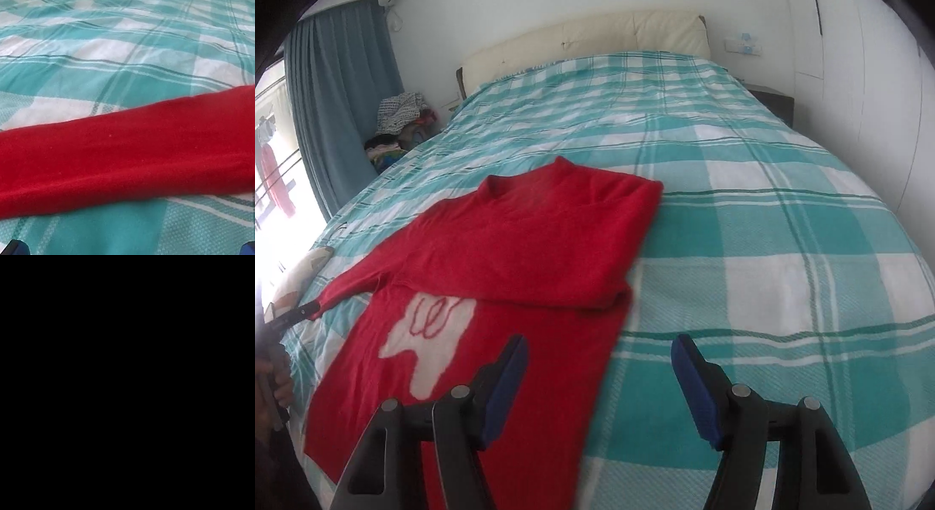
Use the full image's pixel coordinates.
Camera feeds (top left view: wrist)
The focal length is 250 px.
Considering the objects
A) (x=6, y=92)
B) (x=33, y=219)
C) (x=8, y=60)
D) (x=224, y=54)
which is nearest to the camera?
(x=33, y=219)

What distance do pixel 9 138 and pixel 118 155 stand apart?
9.9cm

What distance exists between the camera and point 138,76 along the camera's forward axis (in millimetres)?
312

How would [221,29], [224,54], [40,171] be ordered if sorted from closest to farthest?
[40,171] → [224,54] → [221,29]

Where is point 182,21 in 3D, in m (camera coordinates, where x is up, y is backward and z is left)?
(0.274, -0.595, -0.136)

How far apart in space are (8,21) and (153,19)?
0.351 meters

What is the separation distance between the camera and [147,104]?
271 mm

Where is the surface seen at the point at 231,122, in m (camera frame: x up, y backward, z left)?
(0.008, -0.253, -0.110)

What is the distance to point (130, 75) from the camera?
0.314m

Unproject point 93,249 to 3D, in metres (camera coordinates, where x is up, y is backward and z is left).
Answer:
(-0.076, -0.144, 0.022)

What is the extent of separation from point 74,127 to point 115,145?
0.143ft

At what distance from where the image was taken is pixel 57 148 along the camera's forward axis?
8.14 inches

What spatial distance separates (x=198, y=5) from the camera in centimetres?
88.2

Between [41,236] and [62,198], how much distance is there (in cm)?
3.1

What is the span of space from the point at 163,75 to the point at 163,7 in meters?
0.503

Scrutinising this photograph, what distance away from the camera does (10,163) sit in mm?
191

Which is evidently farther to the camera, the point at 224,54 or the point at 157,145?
the point at 224,54

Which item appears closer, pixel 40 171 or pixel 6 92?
pixel 40 171

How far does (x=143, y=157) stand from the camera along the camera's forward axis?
0.209 metres

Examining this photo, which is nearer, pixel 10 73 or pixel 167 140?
pixel 167 140

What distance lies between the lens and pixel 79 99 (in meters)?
0.274

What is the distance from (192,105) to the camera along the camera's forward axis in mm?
266

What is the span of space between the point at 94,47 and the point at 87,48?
10 millimetres
